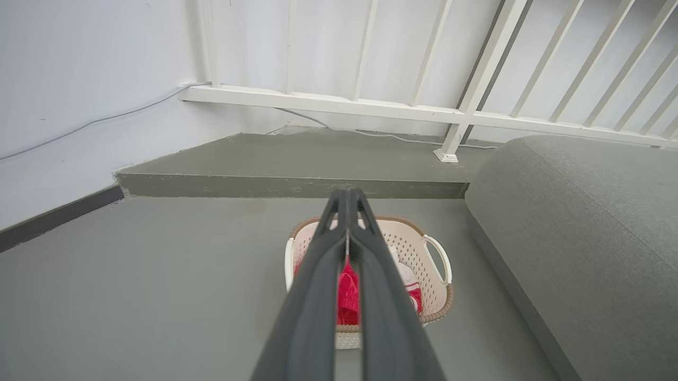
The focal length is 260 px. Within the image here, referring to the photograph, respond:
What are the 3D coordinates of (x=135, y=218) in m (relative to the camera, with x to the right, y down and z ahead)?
(-0.500, 0.091, 0.617)

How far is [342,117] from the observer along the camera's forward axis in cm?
101.2

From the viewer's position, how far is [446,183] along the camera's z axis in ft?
2.71

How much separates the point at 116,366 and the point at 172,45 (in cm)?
64.4

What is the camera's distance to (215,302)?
49.5 cm

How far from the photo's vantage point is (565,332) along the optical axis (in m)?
0.41

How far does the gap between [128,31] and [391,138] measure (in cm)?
82.4

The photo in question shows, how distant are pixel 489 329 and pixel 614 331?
22.2 centimetres

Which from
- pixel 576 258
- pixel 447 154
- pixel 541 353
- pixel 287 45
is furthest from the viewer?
pixel 447 154

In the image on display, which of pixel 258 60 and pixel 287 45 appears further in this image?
pixel 258 60

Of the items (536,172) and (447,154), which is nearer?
(536,172)

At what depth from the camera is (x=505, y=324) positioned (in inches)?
21.23

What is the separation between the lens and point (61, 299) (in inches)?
17.55

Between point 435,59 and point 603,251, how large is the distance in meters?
0.81

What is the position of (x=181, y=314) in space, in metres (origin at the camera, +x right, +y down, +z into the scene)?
(-0.292, 0.248, 0.468)

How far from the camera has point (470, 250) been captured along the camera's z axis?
69.7 cm

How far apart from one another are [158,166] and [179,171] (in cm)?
5.8

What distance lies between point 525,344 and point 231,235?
684 millimetres

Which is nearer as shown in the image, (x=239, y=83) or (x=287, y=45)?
(x=287, y=45)

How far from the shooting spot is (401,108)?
2.563 feet

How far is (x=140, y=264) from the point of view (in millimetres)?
531

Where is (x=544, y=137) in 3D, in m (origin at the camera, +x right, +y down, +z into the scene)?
(0.462, -0.099, 0.567)

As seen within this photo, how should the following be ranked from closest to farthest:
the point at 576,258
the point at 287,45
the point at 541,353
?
the point at 576,258 < the point at 541,353 < the point at 287,45
